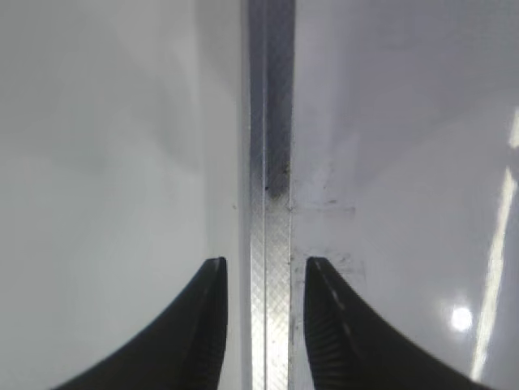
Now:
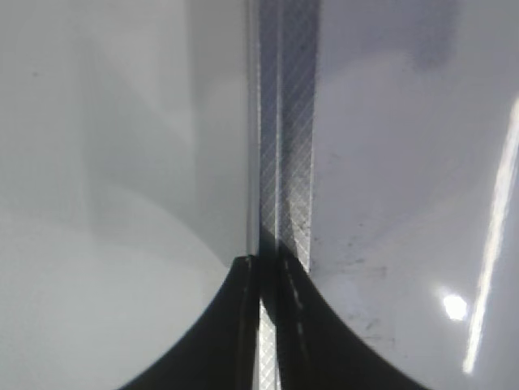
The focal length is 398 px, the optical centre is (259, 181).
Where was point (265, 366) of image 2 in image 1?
[256, 300]
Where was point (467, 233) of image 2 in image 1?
[427, 189]
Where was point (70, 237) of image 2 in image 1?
[96, 181]
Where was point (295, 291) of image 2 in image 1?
on the gripper
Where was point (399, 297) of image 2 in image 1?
[370, 244]
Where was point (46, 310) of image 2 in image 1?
[74, 244]
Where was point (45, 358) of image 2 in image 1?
[71, 287]
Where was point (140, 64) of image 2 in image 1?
[156, 38]
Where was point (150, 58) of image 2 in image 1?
[164, 34]
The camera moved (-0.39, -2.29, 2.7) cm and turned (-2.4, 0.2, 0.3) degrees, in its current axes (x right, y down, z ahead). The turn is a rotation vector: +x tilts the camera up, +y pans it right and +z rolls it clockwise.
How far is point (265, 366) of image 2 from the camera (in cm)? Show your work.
Same point in image 1: (256, 300)
Lens distortion: small
With the camera's turn undone = (256, 300) rotated by (2.4, -0.2, -0.3) degrees = (255, 282)
Shift in y = 282 - 366 = -84 px
Pixels from centre = 282 - 181 = 101 px
Depth = (focal length · move down - pixels from centre · move ahead) / shift = (398 · (-2.29) - 101 · 2.7) / (-84) = (-911.42 - 272.7) / (-84) = -1184.12 / (-84) = 14.1 cm
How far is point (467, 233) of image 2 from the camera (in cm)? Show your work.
Same point in image 1: (427, 189)
Lens distortion: small
With the camera's turn undone = (427, 189) rotated by (2.4, -0.2, -0.3) degrees = (425, 171)
Shift in y = 171 - 233 = -62 px
Pixels from centre = 171 - 181 = -10 px
Depth = (focal length · move down - pixels from centre · move ahead) / shift = (398 · (-2.29) - (-10) · 2.7) / (-62) = (-911.42 - (-27)) / (-62) = -884.42 / (-62) = 14.3 cm
